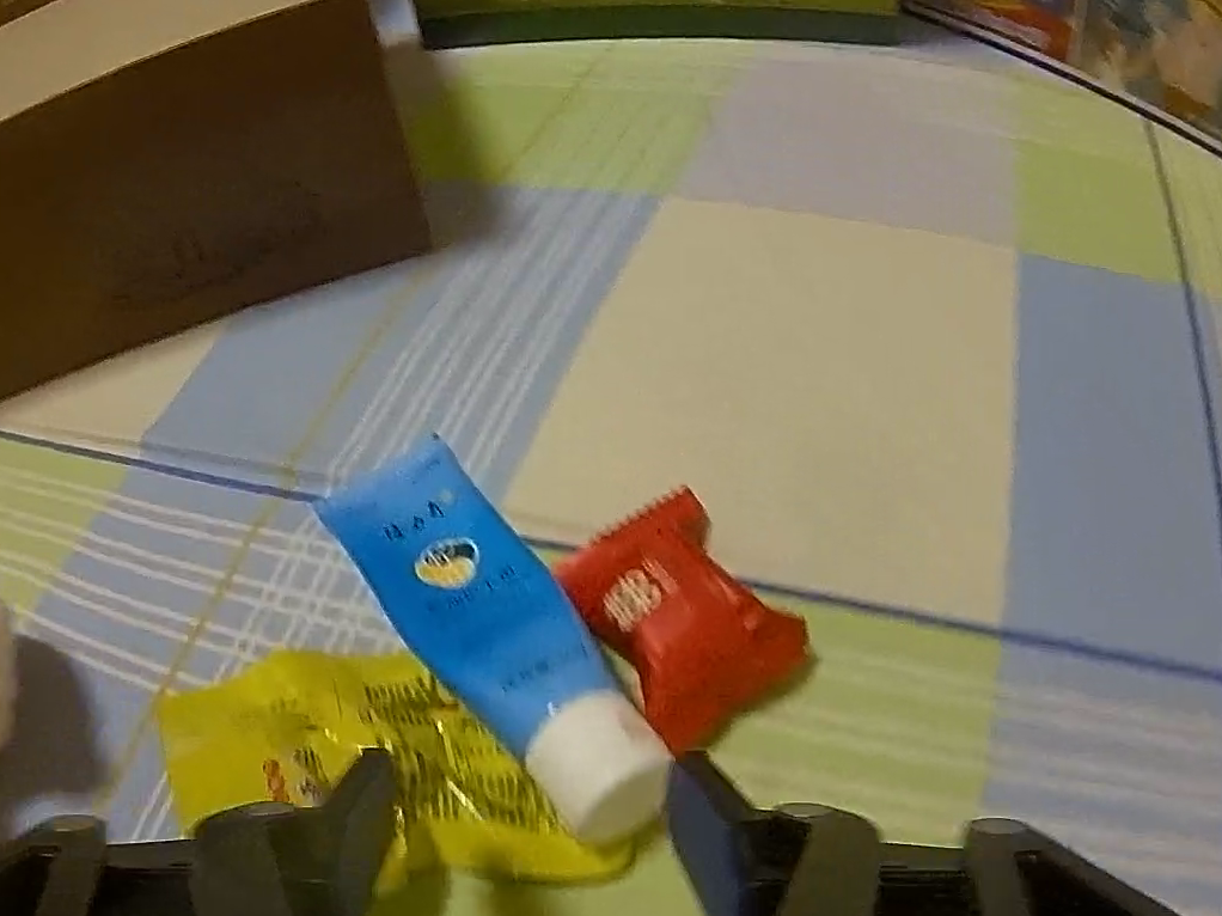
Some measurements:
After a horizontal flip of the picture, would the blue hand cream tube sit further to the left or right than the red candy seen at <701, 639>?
right
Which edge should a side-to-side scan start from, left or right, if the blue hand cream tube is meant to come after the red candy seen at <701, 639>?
right
